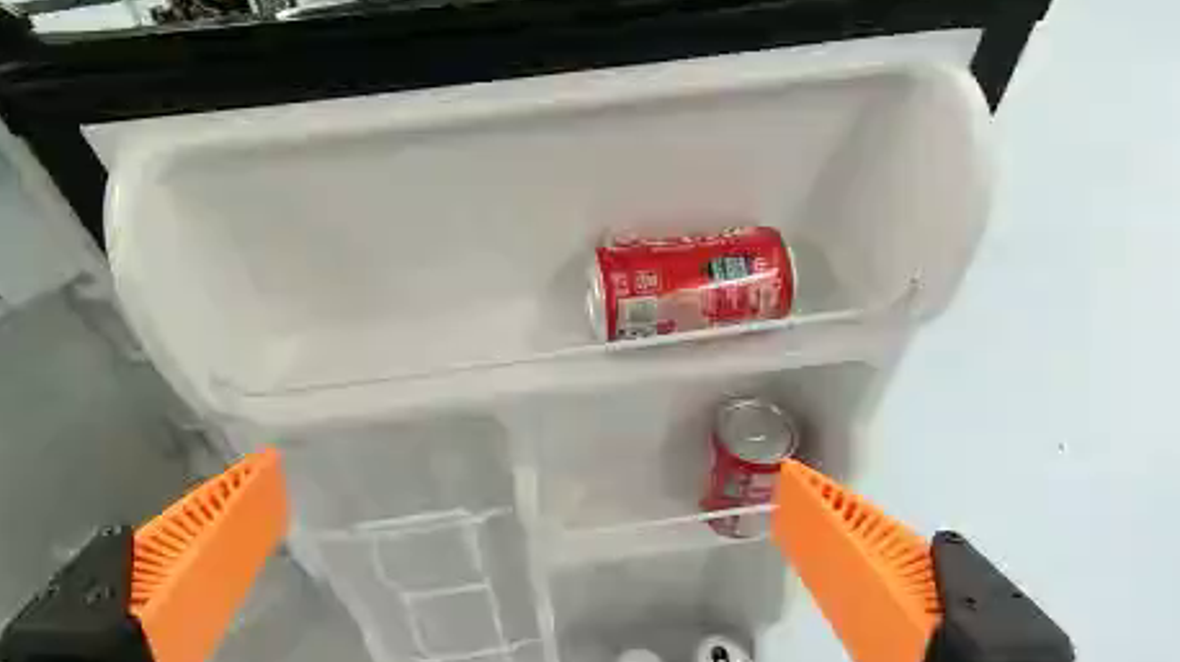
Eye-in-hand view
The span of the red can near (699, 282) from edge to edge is 1.9 inches.
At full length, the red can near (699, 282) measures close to 3.8 inches.
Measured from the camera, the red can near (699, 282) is 12.2 inches away.
